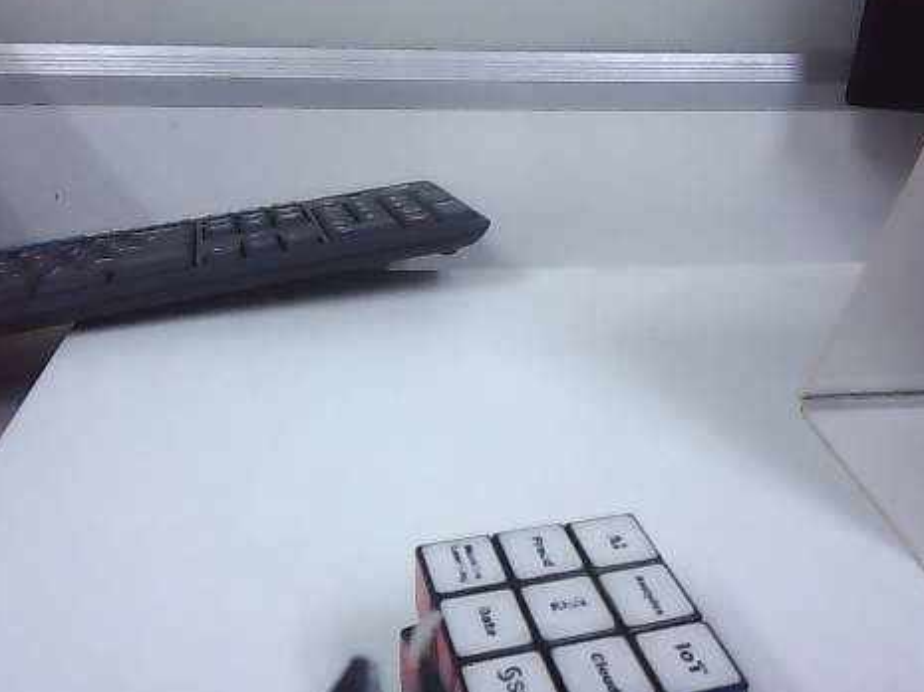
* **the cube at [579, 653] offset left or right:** 1 in to the right.
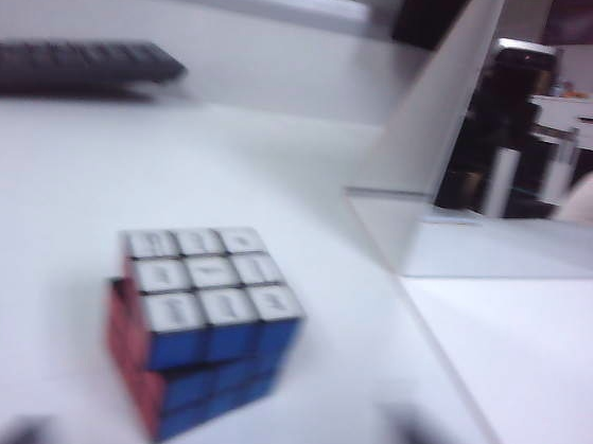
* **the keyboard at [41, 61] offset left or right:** 7 in to the left.
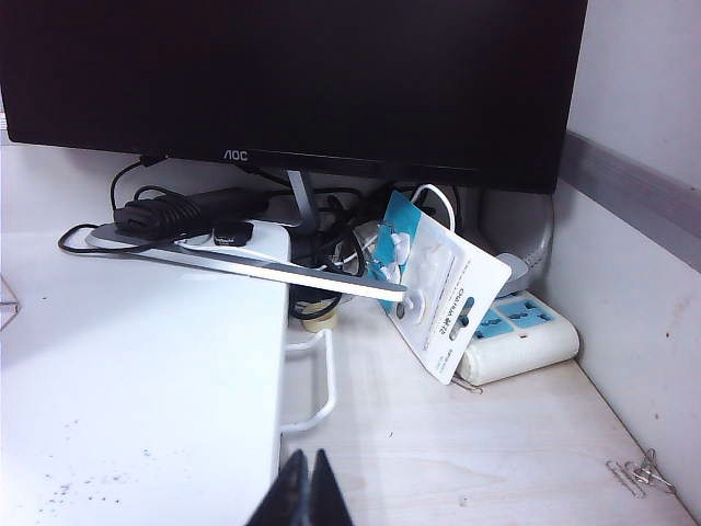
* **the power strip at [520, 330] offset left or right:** 5 in to the right.
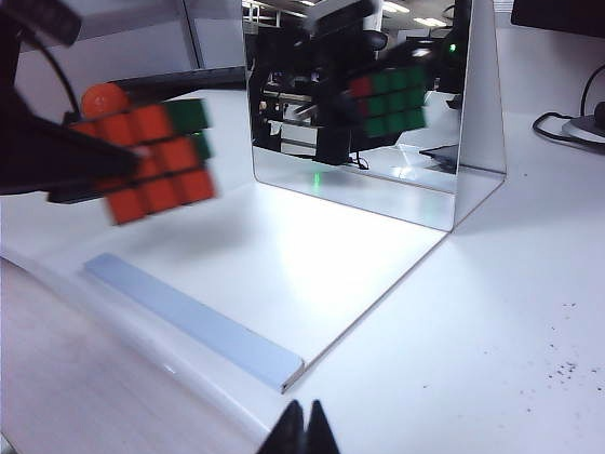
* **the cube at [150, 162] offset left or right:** 4 in to the left.
